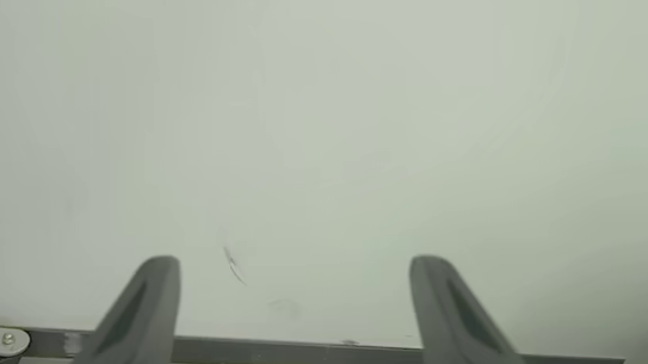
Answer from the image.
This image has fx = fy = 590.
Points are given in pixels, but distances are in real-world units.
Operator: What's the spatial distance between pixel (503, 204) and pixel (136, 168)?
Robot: 47.0 centimetres
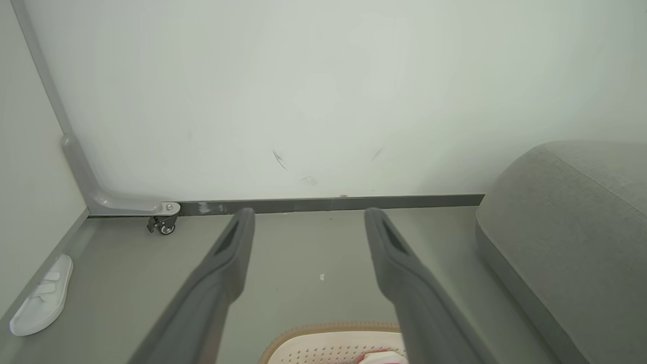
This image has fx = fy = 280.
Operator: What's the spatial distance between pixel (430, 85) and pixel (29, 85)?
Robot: 80.2 centimetres
